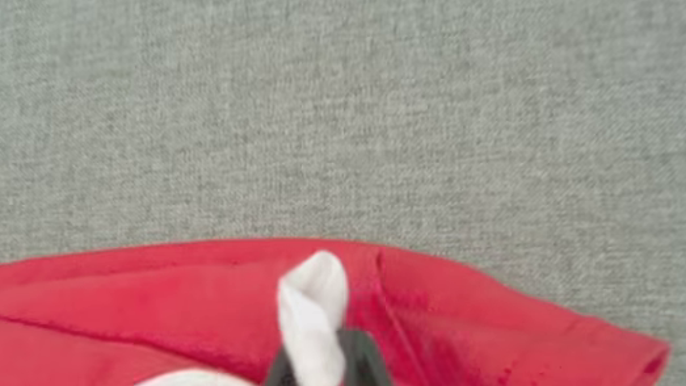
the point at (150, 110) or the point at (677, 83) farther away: The point at (150, 110)
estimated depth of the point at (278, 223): 16.6 centimeters
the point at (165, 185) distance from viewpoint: 17.6 centimeters
